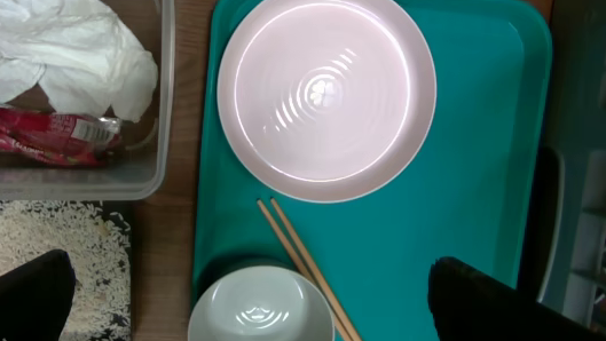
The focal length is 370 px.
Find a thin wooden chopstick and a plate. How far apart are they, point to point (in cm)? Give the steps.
Thin wooden chopstick: at (264, 207), depth ≈ 33.6 cm
Plate: at (327, 86), depth ≈ 32.8 cm
Offset in the image plane ≈ 12.1 cm
Depth offset = 33.6 - 32.8 = 0.8 cm
Straight-line distance = √(offset in the image plane² + depth offset²) = √(12.1² + 0.8²) = 12.1 cm
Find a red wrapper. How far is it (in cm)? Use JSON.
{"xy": [60, 139], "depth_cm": 30.2}
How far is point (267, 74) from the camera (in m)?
0.321
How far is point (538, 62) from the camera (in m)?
0.332
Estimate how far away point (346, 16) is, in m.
0.316
